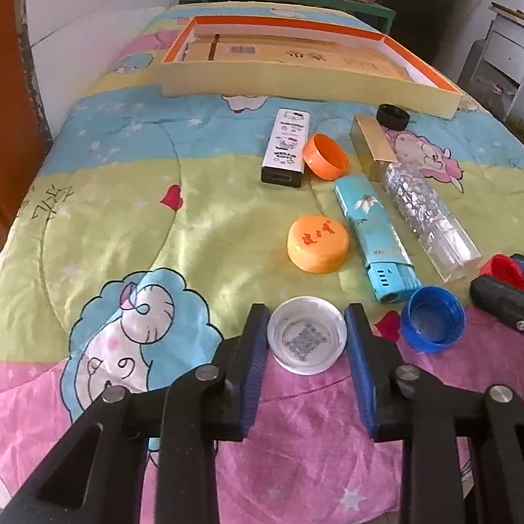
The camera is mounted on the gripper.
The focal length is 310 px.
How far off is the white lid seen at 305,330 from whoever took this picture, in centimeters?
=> Roughly 11.4 centimeters.
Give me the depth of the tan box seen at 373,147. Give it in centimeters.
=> Roughly 20.2 centimeters.
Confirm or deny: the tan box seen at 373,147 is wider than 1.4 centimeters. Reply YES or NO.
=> YES.
